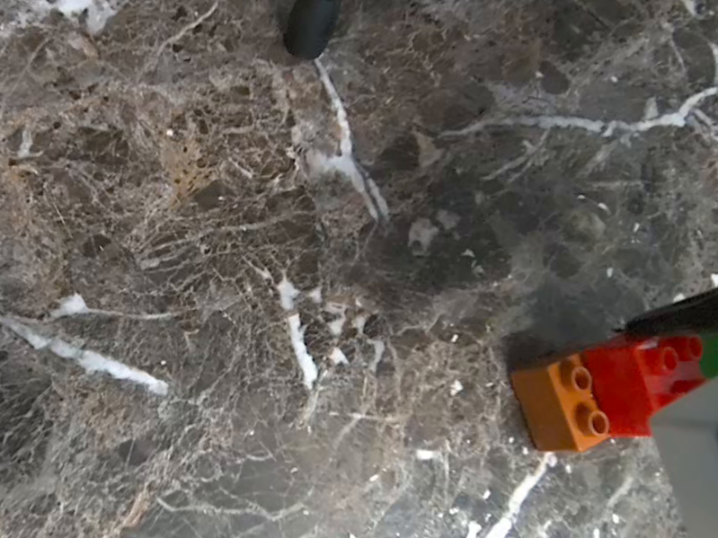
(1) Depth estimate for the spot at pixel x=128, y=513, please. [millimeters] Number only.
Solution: 178
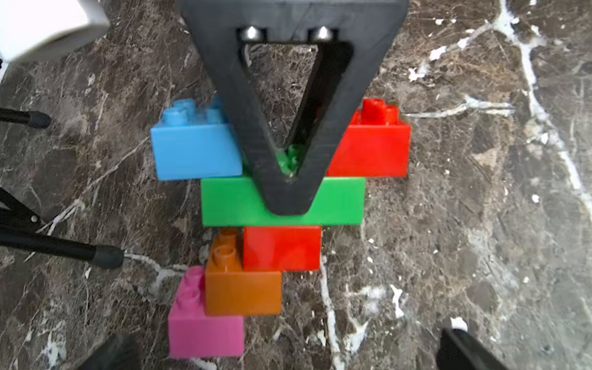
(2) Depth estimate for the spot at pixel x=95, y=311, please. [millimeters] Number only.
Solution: 311
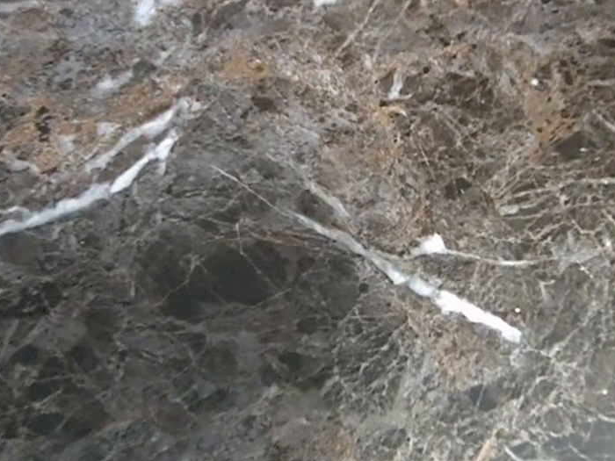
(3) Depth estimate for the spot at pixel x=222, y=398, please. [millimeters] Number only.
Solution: 188
